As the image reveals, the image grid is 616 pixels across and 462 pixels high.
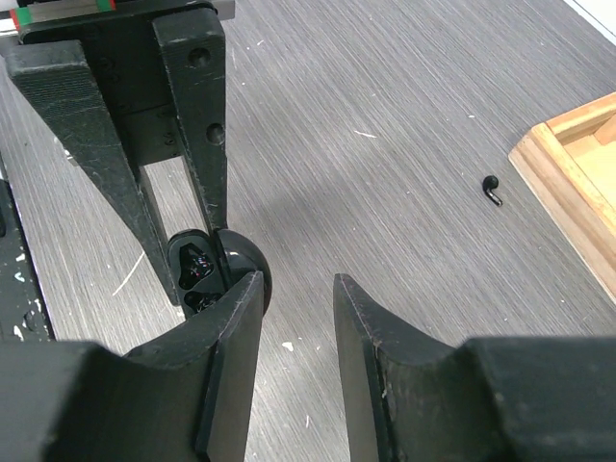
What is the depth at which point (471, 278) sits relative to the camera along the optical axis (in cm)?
35.9

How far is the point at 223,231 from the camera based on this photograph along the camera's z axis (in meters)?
0.166

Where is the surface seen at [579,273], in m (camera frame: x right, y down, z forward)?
(0.264, 0.037, 0.356)

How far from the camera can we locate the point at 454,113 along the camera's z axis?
424mm

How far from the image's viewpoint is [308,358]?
1.116 feet

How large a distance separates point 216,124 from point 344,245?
9.58 inches

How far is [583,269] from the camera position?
35.7 centimetres

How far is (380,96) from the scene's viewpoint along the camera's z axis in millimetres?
436

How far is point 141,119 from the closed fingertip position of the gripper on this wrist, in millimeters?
99

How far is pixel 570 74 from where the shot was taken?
436 mm

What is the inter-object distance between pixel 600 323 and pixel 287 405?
29.2cm

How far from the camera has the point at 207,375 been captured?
6.6 cm

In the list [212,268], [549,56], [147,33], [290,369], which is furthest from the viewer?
[549,56]

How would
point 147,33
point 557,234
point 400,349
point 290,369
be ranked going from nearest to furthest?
point 400,349 < point 147,33 < point 290,369 < point 557,234

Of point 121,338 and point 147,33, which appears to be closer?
point 147,33

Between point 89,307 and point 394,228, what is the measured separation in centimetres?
30.9

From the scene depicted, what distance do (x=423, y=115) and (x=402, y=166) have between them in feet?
0.234

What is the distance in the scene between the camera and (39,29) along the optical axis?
0.111 m

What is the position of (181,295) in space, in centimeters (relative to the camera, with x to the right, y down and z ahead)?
(-5.2, 2.6, 16.1)

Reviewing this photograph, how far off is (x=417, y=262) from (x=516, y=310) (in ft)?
0.325

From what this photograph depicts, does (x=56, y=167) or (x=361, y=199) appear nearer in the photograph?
(x=361, y=199)

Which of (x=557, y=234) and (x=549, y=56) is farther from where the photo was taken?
(x=549, y=56)

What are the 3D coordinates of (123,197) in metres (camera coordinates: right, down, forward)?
(-0.072, -0.015, 0.151)

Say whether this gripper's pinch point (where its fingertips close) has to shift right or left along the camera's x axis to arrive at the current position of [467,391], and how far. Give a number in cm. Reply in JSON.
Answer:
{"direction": "right", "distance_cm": 1.8}

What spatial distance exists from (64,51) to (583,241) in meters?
0.414

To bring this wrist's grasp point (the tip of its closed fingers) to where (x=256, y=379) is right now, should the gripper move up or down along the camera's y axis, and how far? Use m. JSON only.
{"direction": "down", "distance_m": 0.111}

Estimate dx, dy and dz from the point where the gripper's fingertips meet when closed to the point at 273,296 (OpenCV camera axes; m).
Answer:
(-0.025, 0.041, 0.211)
